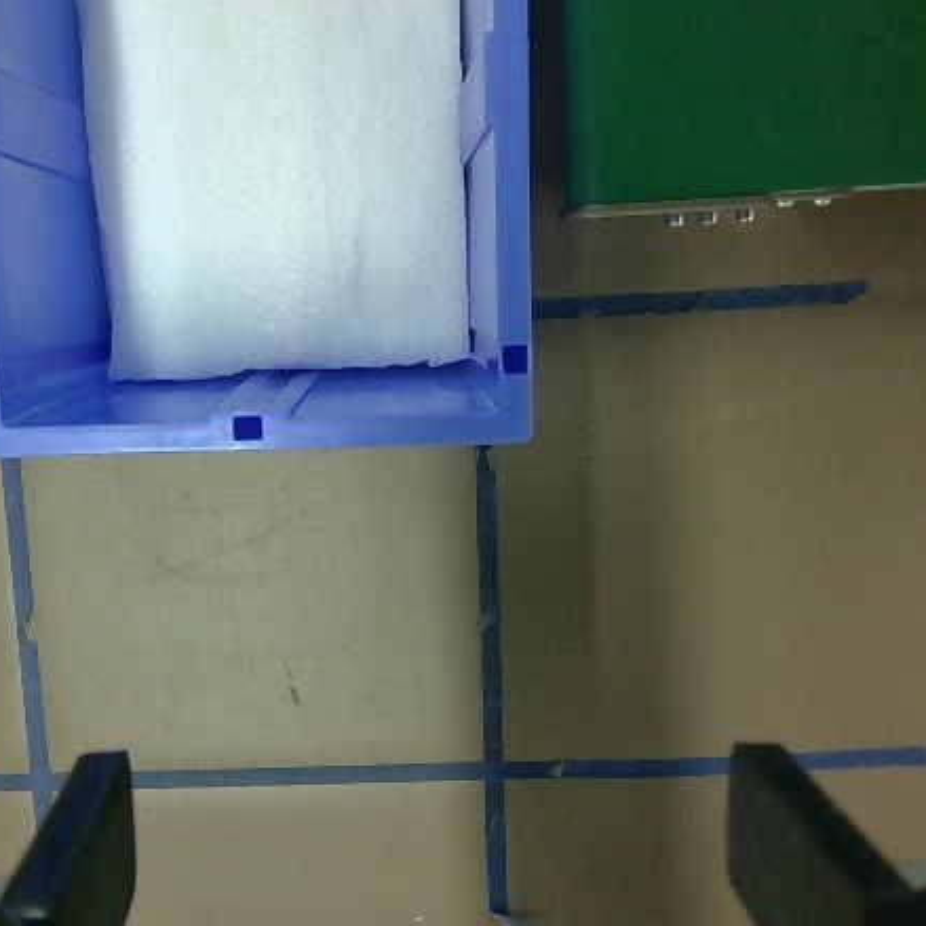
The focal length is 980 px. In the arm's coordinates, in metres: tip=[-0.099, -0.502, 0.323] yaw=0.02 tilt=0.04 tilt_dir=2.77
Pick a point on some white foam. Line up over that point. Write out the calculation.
White foam: at (273, 51)
Going straight down, the gripper lands at: (401, 473)
Error right in the image: about -0.053 m
Error up in the image: about 0.194 m
Image right, in the arm's axes = (cos(yaw), sin(yaw)) = (cos(0.02), sin(0.02)) = (1.000, 0.020)
Image up, in the arm's axes = (-sin(yaw), cos(yaw)) = (-0.020, 1.000)
Move = error right * image right + error up * image up = -0.053 * (1.000, 0.020) + 0.194 * (-0.020, 1.000) = (-0.057, 0.193) m
Target = tip + move = (-0.099, -0.502) + (-0.057, 0.193) = (-0.156, -0.309) m
Length of the move = sqrt((-0.057)^2 + 0.193^2) = 0.201 m
Lined up to begin with (within 0.02 m)? 0.201 >= 0.02, so no
